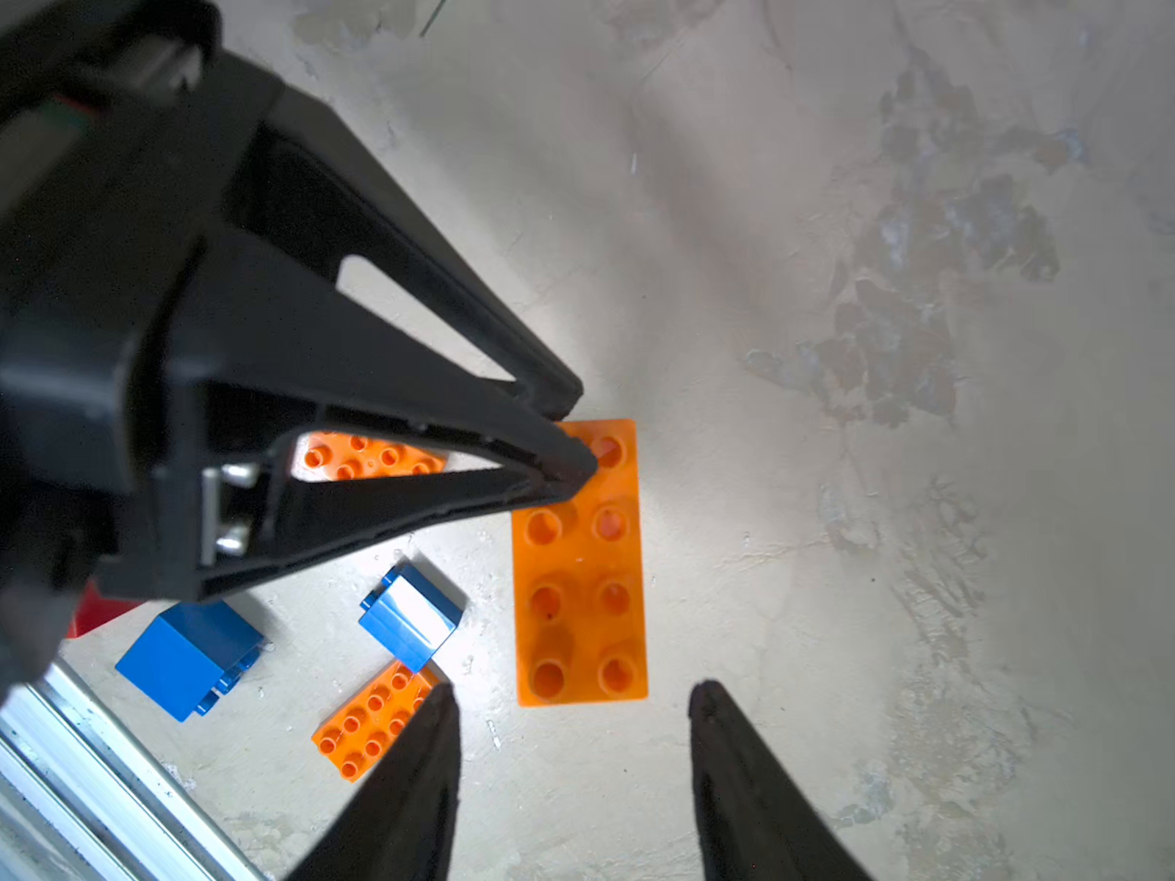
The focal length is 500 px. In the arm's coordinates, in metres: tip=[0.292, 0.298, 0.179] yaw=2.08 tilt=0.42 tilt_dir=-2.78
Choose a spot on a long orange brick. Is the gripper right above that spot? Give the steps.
Long orange brick: pixel (581, 564)
Where the gripper would land: (570, 636)
Offset right in the image ~ 0.003 m
Offset up in the image ~ 0.017 m
Image right, in the arm's axes = (cos(yaw), sin(yaw)) = (cos(2.08), sin(2.08)) = (-0.487, 0.873)
Image up, in the arm's axes = (-sin(yaw), cos(yaw)) = (-0.873, -0.487)
Move = offset right * image right + offset up * image up = 0.003 * (-0.487, 0.873) + 0.017 * (-0.873, -0.487) = (-0.016, -0.006) m
New position = tip + move = (0.292, 0.298) + (-0.016, -0.006) = (0.276, 0.292) m
Distance to move = sqrt((-0.016)**2 + (-0.006)**2) = 0.017 m
Lined up (within 0.02 m)? 0.017 < 0.02, so yes
